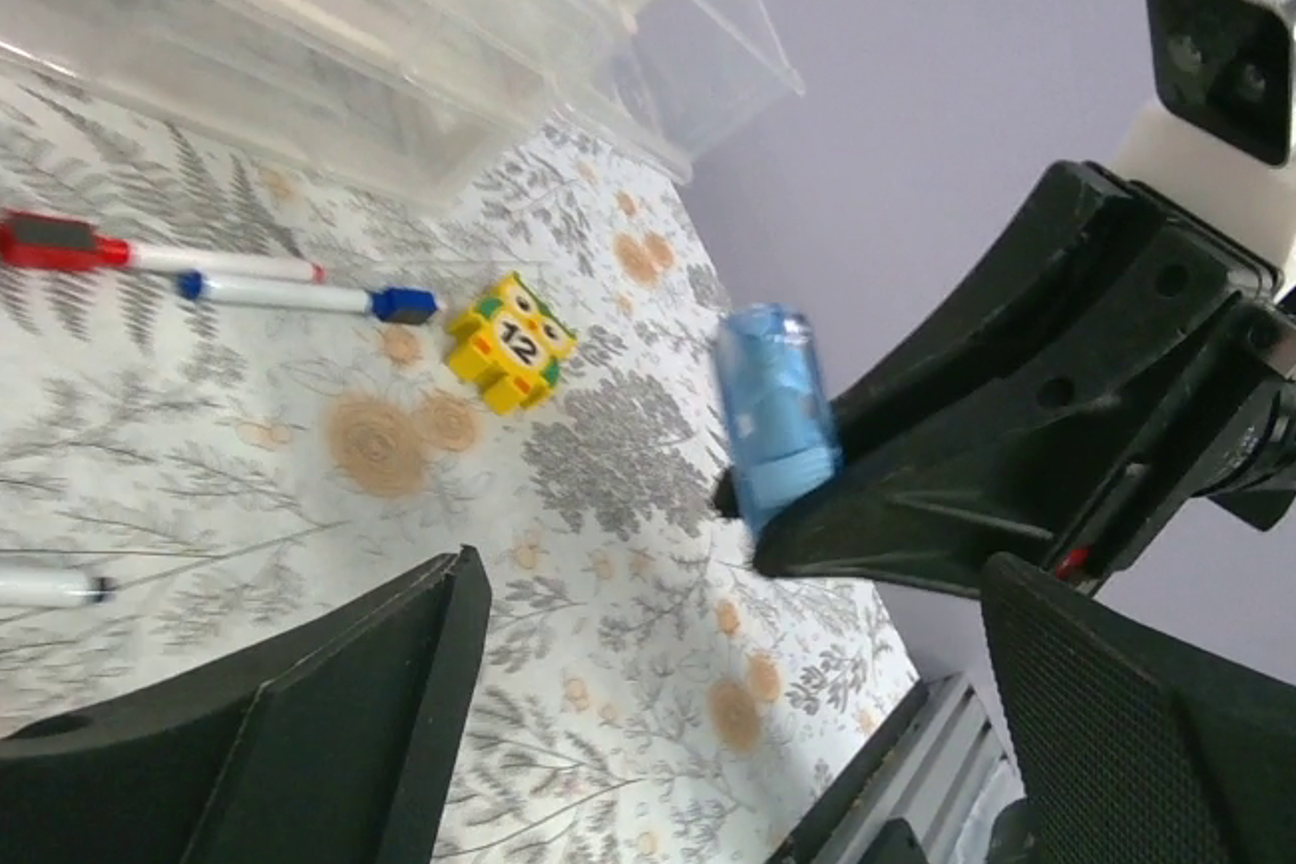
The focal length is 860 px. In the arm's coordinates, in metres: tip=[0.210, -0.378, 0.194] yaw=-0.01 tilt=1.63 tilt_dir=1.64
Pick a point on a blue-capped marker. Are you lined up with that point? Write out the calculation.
Blue-capped marker: at (399, 305)
Where the gripper would land if lowered straight down: (205, 827)
Gap right in the image ≈ -0.020 m (measured in the arm's xy plane; from this camera angle, the point appears right of the landing spot)
Gap up in the image ≈ 0.210 m
Image right, in the arm's axes = (cos(yaw), sin(yaw)) = (cos(-0.01), sin(-0.01)) = (1.000, -0.010)
Image up, in the arm's axes = (-sin(yaw), cos(yaw)) = (0.010, 1.000)
Move = gap right · image right + gap up · image up = -0.020 · (1.000, -0.010) + 0.210 · (0.010, 1.000) = (-0.018, 0.210) m
Target = tip + move = (0.210, -0.378) + (-0.018, 0.210) = (0.192, -0.168) m
Distance to move = √((-0.018)² + 0.210²) = 0.211 m
Lined up (within 0.02 m)? 0.211 ≥ 0.02, so no
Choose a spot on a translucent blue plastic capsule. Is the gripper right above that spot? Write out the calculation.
Translucent blue plastic capsule: at (781, 431)
Where the gripper would land if lowered straight down: (205, 827)
Gap right in the image ≈ 0.013 m
Gap up in the image ≈ 0.043 m
Image right, in the arm's axes = (cos(yaw), sin(yaw)) = (cos(-0.01), sin(-0.01)) = (1.000, -0.010)
Image up, in the arm's axes = (-sin(yaw), cos(yaw)) = (0.010, 1.000)
Move = gap right · image right + gap up · image up = 0.013 · (1.000, -0.010) + 0.043 · (0.010, 1.000) = (0.013, 0.043) m
Target = tip + move = (0.210, -0.378) + (0.013, 0.043) = (0.223, -0.335) m
Distance to move = √(0.013² + 0.043²) = 0.045 m
Lined up (within 0.02 m)? 0.045 ≥ 0.02, so no
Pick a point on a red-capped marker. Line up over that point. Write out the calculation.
Red-capped marker: at (42, 241)
Where the gripper would land if lowered straight down: (205, 827)
Gap right in the image ≈ -0.120 m
Gap up in the image ≈ 0.134 m
Image right, in the arm's axes = (cos(yaw), sin(yaw)) = (cos(-0.01), sin(-0.01)) = (1.000, -0.010)
Image up, in the arm's axes = (-sin(yaw), cos(yaw)) = (0.010, 1.000)
Move = gap right · image right + gap up · image up = -0.120 · (1.000, -0.010) + 0.134 · (0.010, 1.000) = (-0.119, 0.135) m
Target = tip + move = (0.210, -0.378) + (-0.119, 0.135) = (0.091, -0.243) m
Distance to move = √((-0.119)² + 0.135²) = 0.180 m
Lined up already (within 0.02 m)? 0.180 ≥ 0.02, so no
